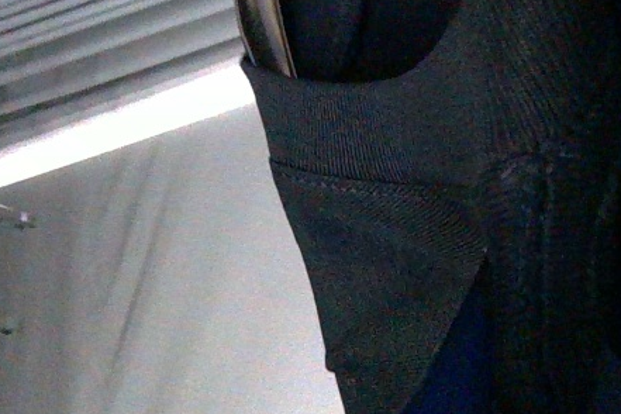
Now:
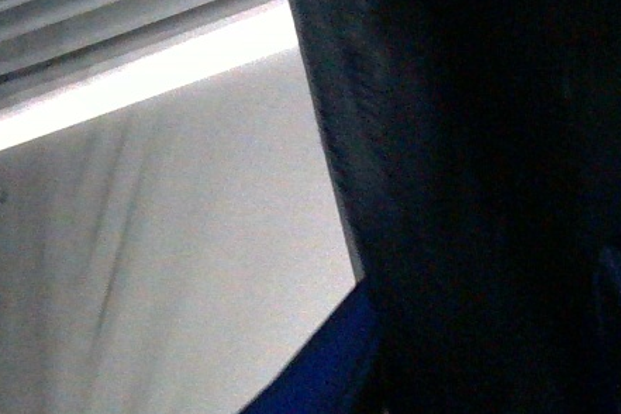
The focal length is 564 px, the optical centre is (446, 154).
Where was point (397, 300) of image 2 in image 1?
on the gripper
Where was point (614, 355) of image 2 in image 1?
on the gripper
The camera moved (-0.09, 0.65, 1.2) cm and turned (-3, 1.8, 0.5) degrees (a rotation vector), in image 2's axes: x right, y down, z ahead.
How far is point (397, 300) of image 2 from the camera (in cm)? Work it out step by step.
Match in image 1: it moves with the camera, so can't triangulate
Depth ≈ 7.2 cm
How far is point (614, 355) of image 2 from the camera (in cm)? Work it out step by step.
Match in image 1: it moves with the camera, so can't triangulate
Depth ≈ 8.2 cm
